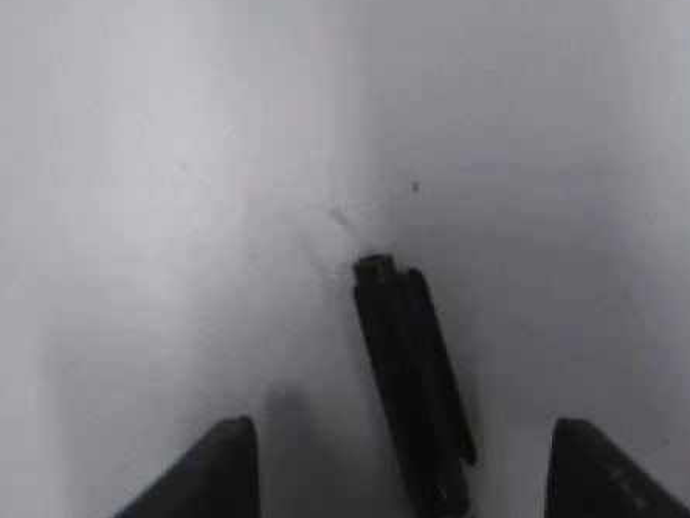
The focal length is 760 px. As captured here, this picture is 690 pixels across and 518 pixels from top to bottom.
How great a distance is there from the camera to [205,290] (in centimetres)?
14.8

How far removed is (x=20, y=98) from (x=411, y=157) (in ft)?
0.24

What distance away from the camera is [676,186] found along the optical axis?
0.15m

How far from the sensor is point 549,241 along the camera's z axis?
0.15 metres

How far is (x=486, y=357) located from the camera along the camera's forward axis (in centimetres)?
15.3

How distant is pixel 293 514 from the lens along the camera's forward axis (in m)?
0.15

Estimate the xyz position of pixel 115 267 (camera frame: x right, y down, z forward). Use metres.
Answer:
(-0.043, 0.002, 0.147)

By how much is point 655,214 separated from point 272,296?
0.256 ft

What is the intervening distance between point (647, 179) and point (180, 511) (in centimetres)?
10.9

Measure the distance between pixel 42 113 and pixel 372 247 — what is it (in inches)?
2.57

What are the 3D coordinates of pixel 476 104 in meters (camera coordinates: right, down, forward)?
(0.025, -0.030, 0.146)

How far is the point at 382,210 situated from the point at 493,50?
0.122ft

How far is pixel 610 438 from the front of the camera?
0.16 m

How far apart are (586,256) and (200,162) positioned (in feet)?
0.26

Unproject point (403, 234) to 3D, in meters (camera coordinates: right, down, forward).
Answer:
(0.012, -0.005, 0.149)

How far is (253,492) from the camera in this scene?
0.12 metres

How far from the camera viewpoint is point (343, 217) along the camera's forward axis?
148 mm

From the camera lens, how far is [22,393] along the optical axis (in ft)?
0.49
